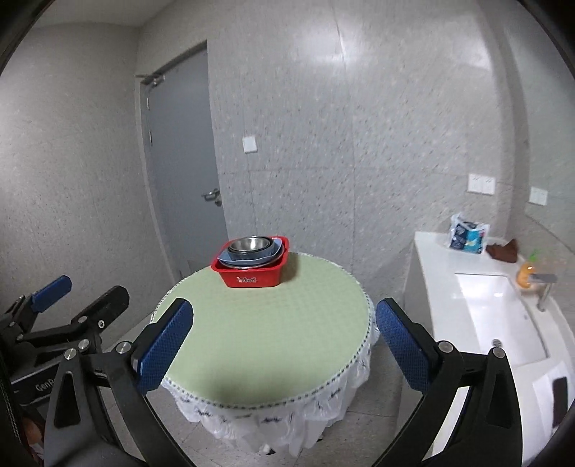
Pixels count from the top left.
* **distant one of the point at x=261, y=351, the point at x=263, y=86:** The point at x=263, y=86
* **viewer distance to the point at x=227, y=106:** 1136 mm
* **camera range gap the point at x=212, y=134 over the point at x=358, y=219:** 229 mm
